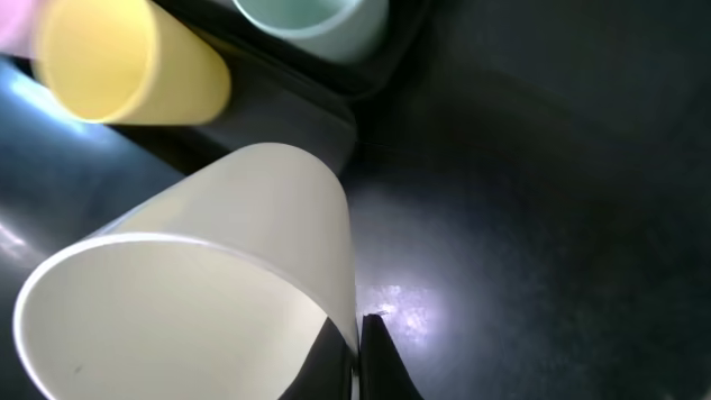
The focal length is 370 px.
How far is the spot at pixel [473, 78] from where the picture was taken?
219 millimeters
distance from the spot at pixel [593, 337] to the spot at pixel [473, 78]?
169 millimeters
distance from camera to the spot at pixel [359, 218]?
240 millimeters
What is the distance between the spot at pixel [359, 218] and the spot at pixel [101, 101], measured point to point?
158 millimeters
For this image, determine the depth of the spot at pixel [550, 203].
215 millimeters
Distance, the spot at pixel [201, 100] to the spot at pixel [637, 130]?
252 millimeters
What depth would a depth sensor at the camera report for the spot at pixel [201, 100]?
225 millimeters
Depth to the spot at pixel [637, 130], please.
203 millimeters
